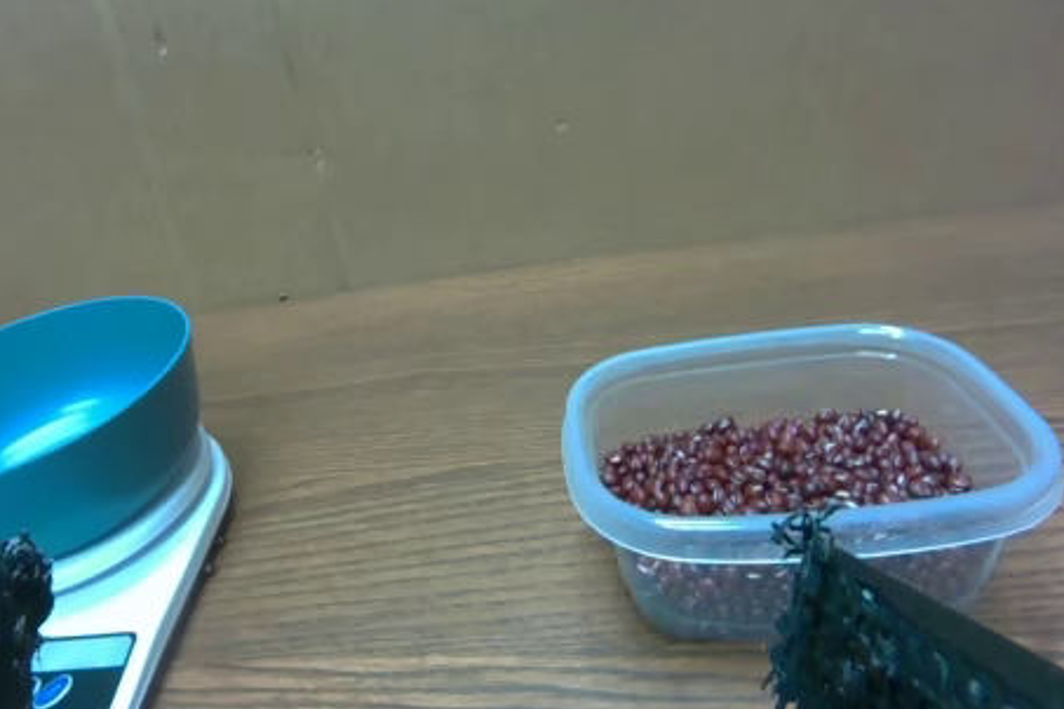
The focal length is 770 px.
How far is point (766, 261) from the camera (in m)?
0.549
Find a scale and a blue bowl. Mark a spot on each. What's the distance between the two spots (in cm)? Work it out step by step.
Scale: pixel (130, 578), depth ~ 34.4 cm
Blue bowl: pixel (10, 395), depth ~ 42.9 cm
Difference across the image ~ 12.4 cm
Depth difference = 42.9 - 34.4 = 8.5 cm
Distance = sqrt(difference across the image**2 + depth difference**2) = sqrt(12.4**2 + 8.5**2) = 15.0 cm
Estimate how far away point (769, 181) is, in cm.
57.2
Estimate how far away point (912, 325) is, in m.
0.444
